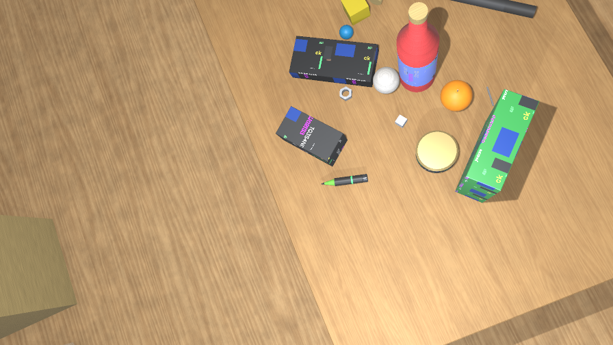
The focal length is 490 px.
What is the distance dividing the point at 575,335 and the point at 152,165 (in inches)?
59.78

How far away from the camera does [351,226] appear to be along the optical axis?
104.9 cm

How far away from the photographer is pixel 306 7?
1.146 m

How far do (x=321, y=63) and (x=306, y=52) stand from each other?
4.4 cm

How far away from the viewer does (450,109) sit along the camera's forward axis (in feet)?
3.306

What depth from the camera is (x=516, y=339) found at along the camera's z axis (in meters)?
1.499

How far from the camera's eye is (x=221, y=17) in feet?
3.902

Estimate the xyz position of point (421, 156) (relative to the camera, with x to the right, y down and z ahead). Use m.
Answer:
(0.234, -0.033, 1.005)

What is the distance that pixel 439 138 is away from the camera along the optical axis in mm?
1003

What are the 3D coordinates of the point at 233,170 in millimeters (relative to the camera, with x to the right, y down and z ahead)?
(-263, -9, 1775)

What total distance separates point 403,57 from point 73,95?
1.547 metres

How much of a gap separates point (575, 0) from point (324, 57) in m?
1.039

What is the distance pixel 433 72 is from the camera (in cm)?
98.3

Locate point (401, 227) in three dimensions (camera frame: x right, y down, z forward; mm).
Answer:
(198, 115, 1027)

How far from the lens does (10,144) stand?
1.997 metres

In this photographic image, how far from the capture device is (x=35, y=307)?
162.8 cm

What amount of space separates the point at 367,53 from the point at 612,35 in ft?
3.292

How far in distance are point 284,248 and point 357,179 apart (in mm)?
718
